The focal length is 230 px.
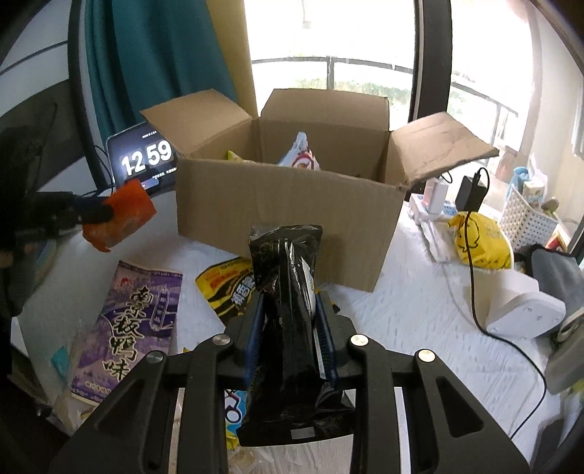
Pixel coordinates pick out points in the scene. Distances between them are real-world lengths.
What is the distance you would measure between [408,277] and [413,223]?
5.22 inches

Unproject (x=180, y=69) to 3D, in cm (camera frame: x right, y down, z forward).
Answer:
(-23.6, -37.2, 34.5)

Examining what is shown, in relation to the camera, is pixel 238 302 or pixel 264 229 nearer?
pixel 264 229

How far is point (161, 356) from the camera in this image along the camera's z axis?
0.065 m

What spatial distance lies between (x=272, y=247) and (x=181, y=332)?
170 mm

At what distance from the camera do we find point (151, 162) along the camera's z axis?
414mm

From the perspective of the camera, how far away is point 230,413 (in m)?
0.128

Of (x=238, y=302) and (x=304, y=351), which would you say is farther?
(x=238, y=302)

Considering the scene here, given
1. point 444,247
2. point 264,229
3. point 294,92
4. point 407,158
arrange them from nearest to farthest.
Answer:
point 264,229, point 407,158, point 444,247, point 294,92

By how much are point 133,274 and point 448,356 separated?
0.397m

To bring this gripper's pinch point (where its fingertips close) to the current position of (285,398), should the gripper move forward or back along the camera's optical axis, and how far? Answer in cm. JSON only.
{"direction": "back", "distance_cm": 5.4}

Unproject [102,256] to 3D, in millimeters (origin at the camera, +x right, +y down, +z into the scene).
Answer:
(-330, 30, 298)

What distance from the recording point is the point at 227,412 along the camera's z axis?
12.8 centimetres

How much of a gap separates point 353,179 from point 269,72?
76.34 inches

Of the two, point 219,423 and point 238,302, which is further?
point 238,302

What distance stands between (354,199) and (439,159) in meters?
0.108

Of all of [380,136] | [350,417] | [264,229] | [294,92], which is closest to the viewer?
[350,417]

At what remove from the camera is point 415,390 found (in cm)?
5.4

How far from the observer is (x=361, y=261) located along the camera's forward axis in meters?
0.222

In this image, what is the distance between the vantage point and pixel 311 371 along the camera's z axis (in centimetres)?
7.9

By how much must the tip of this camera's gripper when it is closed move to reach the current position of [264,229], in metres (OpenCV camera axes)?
(-0.017, -0.043, 0.026)

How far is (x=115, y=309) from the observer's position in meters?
0.192

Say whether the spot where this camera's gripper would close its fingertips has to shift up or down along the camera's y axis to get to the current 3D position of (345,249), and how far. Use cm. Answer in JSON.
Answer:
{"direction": "up", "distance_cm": 2.6}

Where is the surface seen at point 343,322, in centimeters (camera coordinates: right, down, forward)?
(2.4, 3.6, 9.1)

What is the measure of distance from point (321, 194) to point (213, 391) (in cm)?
18.8

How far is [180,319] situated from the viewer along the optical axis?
0.752ft

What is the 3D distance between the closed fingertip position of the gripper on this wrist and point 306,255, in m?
0.029
